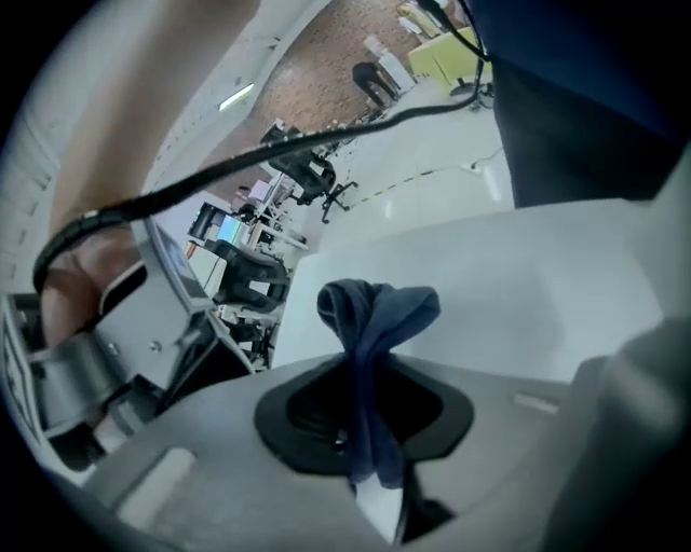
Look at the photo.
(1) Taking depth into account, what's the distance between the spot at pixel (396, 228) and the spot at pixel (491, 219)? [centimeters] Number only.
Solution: 112
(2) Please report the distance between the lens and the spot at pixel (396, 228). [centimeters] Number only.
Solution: 119
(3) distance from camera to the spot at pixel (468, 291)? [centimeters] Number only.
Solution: 12
